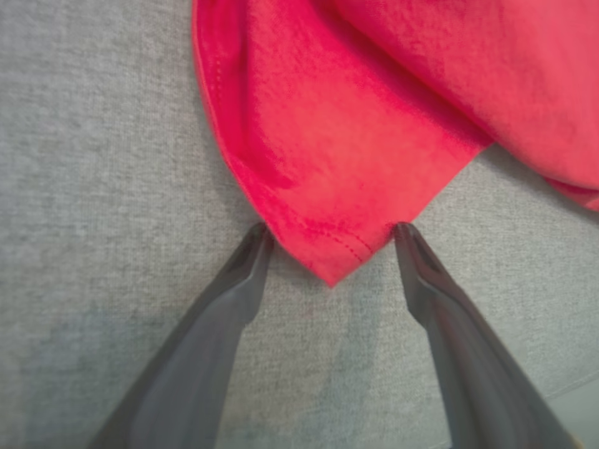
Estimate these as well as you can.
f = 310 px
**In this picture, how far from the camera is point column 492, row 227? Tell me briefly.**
Roughly 0.133m.

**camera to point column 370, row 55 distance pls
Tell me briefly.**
Maybe 0.109m.

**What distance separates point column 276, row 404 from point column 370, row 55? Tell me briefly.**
About 0.124m.

